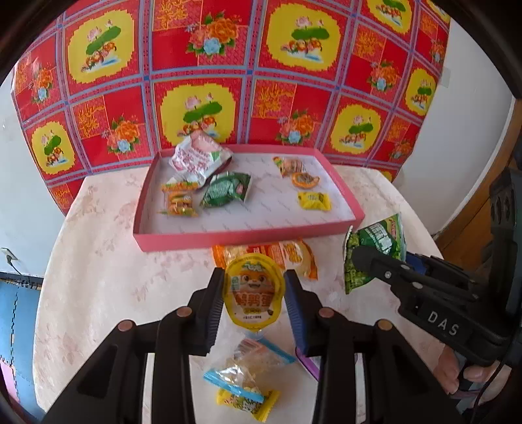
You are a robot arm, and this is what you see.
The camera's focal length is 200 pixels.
- What does the green snack packet located at [227, 186] measure lengthwise (inches)?
- 2.3 inches
- Range to the red floral sheet located at [118, 80] (inches)?
- 7.1 inches
- If I'm looking through this camera, how far away is the yellow candy located at [309, 199] (inches)?
- 10.5 inches
- Estimate the green snack packet located at [227, 186]'s real width, not how big it looks in the image. [inches]
- 1.6 inches
- Checking: how far is the yellow candy located at [309, 199] from the pale pink cloth located at [100, 280] (inches)?
- 11.1 inches
